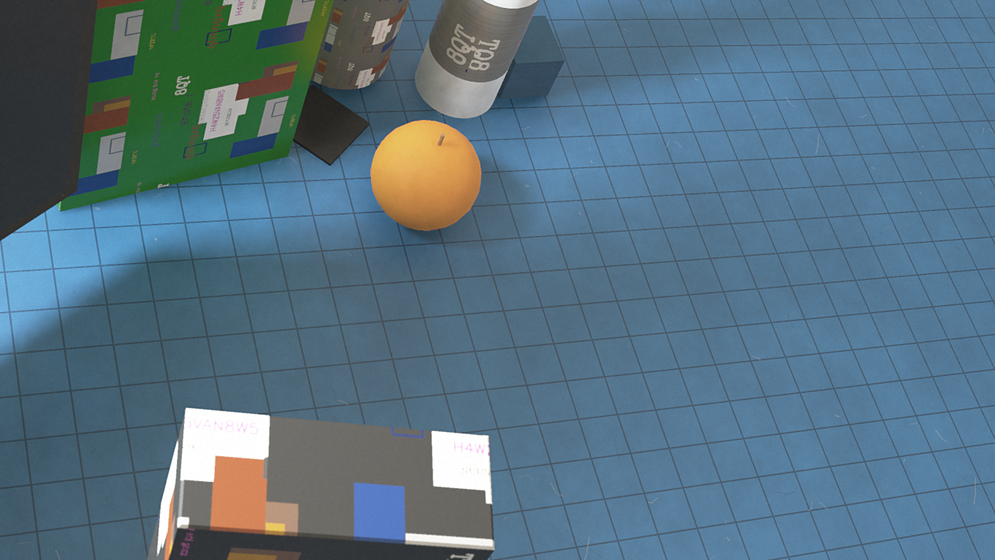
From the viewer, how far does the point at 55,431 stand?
0.836 meters

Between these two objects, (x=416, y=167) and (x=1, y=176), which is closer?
(x=1, y=176)

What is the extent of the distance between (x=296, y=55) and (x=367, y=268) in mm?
148

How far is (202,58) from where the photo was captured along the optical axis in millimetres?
853

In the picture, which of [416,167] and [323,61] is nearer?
[416,167]

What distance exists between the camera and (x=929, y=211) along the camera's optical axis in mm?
1141

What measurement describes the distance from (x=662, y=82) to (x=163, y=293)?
0.432m

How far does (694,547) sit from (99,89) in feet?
1.473

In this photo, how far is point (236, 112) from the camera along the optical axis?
0.915m

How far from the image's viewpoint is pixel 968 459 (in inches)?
40.10

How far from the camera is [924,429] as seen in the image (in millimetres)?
1022

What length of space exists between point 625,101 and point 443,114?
0.149 m

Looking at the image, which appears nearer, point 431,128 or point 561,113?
point 431,128

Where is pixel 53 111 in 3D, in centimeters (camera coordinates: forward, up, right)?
(75.0, 8.5, -22.5)

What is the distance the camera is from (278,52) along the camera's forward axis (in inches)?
34.81

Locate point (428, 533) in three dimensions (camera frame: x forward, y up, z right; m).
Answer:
(0.418, -0.072, -0.020)

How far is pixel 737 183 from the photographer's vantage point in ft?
3.598
